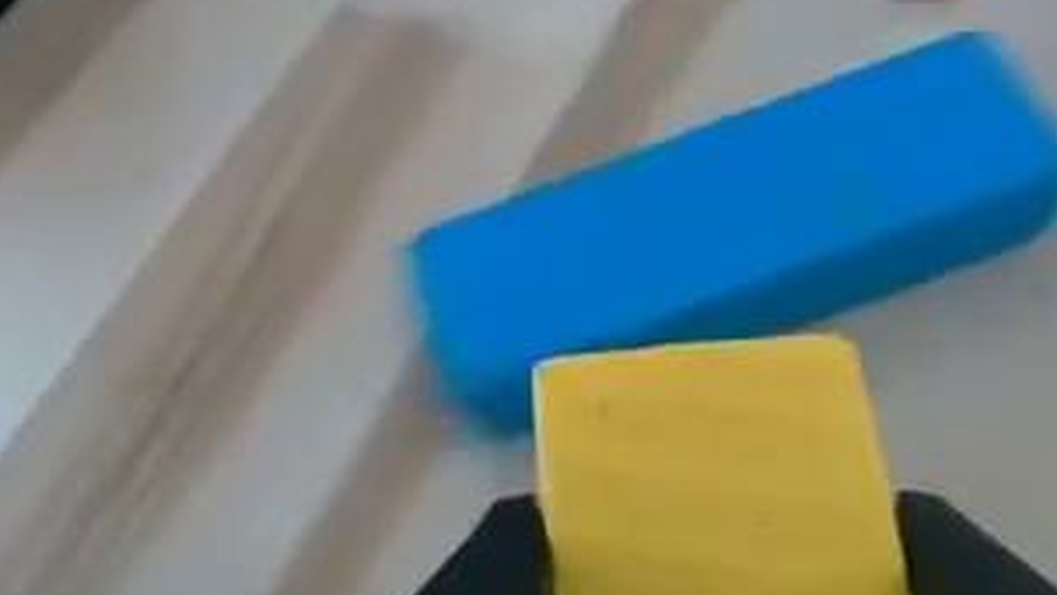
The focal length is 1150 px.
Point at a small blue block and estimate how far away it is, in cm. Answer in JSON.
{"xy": [852, 190], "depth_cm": 12.9}
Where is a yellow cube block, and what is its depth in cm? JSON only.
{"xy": [712, 470], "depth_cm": 9.6}
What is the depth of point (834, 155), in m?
0.13
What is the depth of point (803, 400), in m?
0.10
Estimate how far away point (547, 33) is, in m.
0.17
